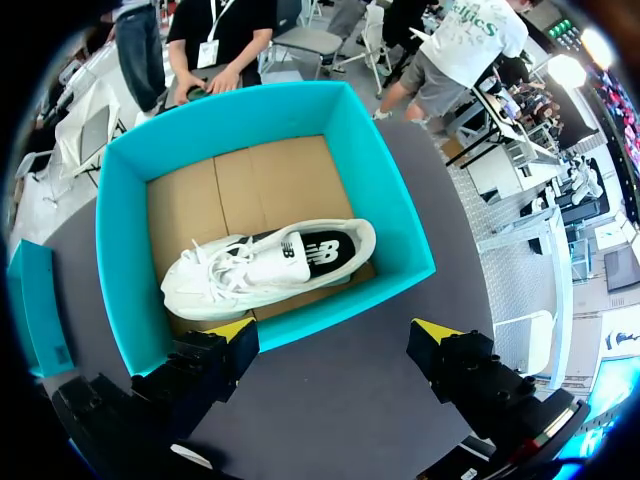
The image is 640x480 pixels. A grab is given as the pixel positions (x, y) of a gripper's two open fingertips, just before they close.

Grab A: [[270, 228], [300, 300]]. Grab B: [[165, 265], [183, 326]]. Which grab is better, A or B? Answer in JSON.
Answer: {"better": "A", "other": "slips"}

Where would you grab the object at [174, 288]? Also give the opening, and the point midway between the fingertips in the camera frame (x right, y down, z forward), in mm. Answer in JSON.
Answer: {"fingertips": [[261, 228], [284, 303]], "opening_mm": 90, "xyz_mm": [-70, 22, 230]}

